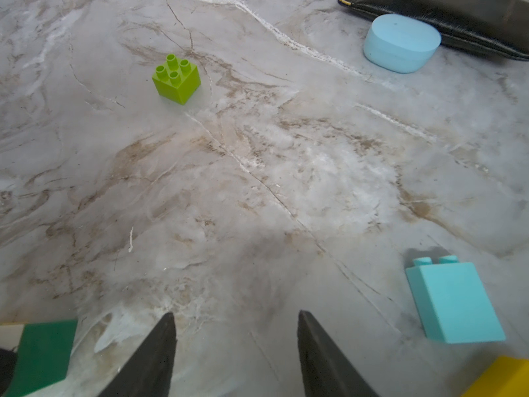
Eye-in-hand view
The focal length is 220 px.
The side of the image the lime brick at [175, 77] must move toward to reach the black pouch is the right.
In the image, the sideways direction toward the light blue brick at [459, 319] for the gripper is right.
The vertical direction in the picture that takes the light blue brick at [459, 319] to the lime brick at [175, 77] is up.
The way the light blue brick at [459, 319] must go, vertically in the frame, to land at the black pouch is up.
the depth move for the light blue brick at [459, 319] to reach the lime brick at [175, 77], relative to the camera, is farther
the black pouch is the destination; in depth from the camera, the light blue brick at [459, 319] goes farther
